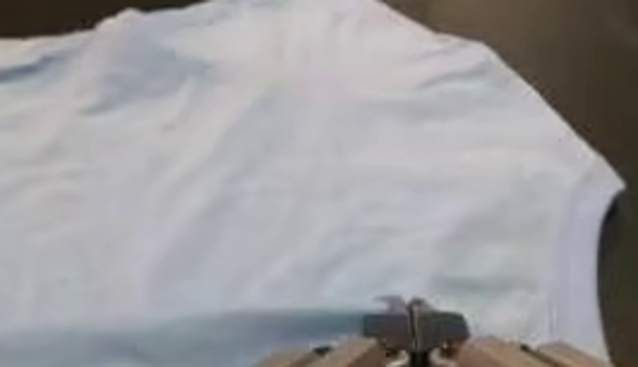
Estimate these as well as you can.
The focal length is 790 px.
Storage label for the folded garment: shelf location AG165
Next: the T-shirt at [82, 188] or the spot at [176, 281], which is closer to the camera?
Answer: The nearer one is the spot at [176, 281].
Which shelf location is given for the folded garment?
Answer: The shelf location for the folded garment is AG165.
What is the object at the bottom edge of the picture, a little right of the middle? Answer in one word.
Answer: Gripper
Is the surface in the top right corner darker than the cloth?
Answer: Yes, the surface there is much darker than the cloth.
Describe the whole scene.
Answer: A pale, whitish-blue piece of clothing lies spread over a dark brownish surface and fills most of the view. A gripper with dark tips and tan parts reaches in from the bottom edge. The image is somewhat blurry.
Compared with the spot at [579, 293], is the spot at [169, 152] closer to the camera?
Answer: No.
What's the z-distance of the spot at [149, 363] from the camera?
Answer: The spot at [149, 363] sits about 0.277 m away.
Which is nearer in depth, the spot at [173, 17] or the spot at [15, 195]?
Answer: The spot at [15, 195] is in front.
